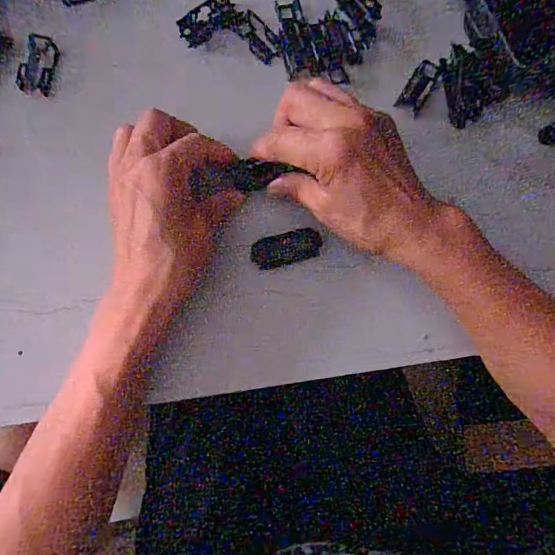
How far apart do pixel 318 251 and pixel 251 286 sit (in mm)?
55

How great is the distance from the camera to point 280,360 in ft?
1.038

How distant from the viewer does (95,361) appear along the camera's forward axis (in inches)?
9.92

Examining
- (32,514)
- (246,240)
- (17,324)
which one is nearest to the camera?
(32,514)

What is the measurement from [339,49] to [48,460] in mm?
340

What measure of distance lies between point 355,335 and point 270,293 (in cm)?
7.2

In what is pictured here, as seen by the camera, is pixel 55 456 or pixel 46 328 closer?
pixel 55 456

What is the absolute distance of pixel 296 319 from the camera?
319 millimetres

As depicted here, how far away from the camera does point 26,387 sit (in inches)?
14.25

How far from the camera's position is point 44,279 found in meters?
0.362

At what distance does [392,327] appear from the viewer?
32.4 centimetres

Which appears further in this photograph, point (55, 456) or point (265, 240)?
point (265, 240)

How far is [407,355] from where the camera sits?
0.324 m

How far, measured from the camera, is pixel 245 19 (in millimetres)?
329

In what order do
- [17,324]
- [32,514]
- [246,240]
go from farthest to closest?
[17,324] → [246,240] → [32,514]

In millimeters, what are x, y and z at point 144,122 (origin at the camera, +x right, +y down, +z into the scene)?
(-84, -98, 273)

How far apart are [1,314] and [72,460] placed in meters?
0.158

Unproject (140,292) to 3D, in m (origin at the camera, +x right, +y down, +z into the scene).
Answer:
(-0.079, 0.009, 0.250)

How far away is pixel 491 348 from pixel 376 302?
0.092 m

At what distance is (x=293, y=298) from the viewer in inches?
12.49

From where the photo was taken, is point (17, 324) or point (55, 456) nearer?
point (55, 456)

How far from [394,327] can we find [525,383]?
99mm

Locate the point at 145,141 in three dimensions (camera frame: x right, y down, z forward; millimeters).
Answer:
(-81, -83, 265)
